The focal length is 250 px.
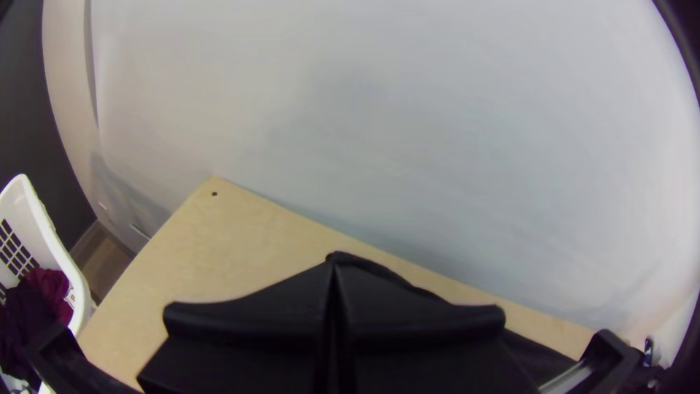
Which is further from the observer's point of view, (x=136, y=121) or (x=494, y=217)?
(x=136, y=121)

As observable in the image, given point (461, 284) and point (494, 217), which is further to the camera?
point (461, 284)

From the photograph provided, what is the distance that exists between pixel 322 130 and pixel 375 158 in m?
0.06

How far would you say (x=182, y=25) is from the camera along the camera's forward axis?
0.18 m

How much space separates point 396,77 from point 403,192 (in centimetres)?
11.6

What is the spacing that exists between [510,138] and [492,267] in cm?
18.6

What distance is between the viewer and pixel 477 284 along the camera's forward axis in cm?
30.9

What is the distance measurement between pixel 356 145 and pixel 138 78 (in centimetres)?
30.9

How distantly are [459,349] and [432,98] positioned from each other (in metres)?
0.19

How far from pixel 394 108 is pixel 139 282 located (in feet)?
0.95

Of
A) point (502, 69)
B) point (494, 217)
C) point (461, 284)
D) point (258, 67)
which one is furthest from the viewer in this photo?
point (461, 284)

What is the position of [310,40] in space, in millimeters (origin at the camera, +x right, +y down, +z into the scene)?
(-18, -133, 177)

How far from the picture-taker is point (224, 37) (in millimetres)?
187

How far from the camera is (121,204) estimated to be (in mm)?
512

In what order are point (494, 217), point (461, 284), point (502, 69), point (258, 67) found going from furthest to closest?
point (461, 284) > point (494, 217) > point (258, 67) > point (502, 69)

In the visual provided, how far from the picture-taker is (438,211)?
25.5 cm

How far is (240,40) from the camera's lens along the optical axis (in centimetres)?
18.7

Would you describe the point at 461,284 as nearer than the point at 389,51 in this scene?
No

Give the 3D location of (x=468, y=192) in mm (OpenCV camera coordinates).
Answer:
(139, -9, 230)

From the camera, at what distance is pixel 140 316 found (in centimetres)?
16.4

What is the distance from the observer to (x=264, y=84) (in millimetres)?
213

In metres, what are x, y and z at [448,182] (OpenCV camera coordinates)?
(0.115, -0.019, 0.230)

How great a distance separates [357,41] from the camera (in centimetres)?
17.0
